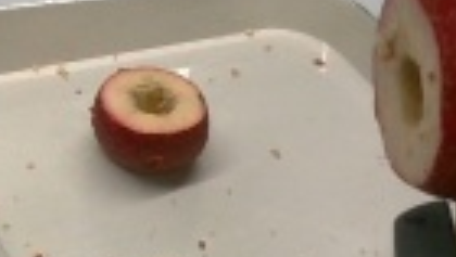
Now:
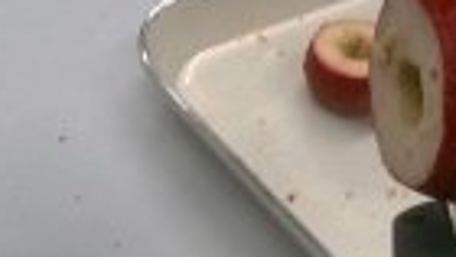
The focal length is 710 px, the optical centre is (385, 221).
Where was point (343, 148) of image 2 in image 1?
[121, 207]
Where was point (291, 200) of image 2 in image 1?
out of view
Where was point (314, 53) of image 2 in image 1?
[101, 100]
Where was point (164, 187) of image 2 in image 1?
out of view
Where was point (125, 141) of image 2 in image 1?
out of view
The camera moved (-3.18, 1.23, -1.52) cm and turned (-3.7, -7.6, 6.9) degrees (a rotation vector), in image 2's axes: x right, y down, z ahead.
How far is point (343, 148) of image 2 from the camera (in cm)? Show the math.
Same point in image 1: (121, 207)
Lens distortion: small
Without the rotation = (121, 207) rotated by (3.7, 7.6, -6.9) degrees = (221, 188)
Parallax in x = 221 - 343 = -122 px
Pixels from centre = 221 - 385 = -164 px
Depth = (focal length * move right - pixels from centre * move ahead) / parallax = (710 * (-3.18) - (-164) * (-1.52)) / (-122) = (-2257.8 - 249.28) / (-122) = -2507.08 / (-122) = 20.5 cm
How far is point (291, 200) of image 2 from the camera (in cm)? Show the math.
Same point in image 1: out of view, so can't triangulate
Depth by eye ≈ 18.6 cm
